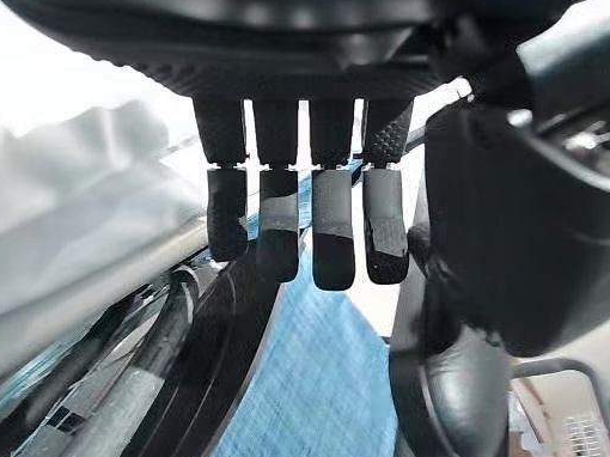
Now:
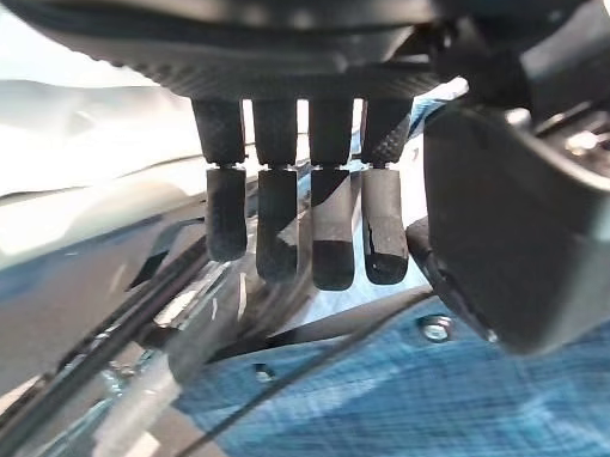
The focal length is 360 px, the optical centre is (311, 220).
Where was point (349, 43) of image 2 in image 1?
on the gripper
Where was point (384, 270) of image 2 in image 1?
on the gripper
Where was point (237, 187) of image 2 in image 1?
moved
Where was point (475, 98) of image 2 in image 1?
on the gripper
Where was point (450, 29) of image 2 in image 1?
on the gripper
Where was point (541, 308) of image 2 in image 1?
on the gripper
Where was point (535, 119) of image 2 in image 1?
on the gripper
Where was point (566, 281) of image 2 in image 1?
on the gripper
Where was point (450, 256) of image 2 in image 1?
on the gripper
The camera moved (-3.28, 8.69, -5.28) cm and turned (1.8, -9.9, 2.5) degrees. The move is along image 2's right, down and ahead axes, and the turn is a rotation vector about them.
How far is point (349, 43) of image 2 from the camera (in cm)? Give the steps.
In image 1: it moves with the camera, so can't triangulate
Estimated depth ≈ 6.0 cm
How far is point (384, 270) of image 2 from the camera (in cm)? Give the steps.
In image 1: it moves with the camera, so can't triangulate
Estimated depth ≈ 12.5 cm
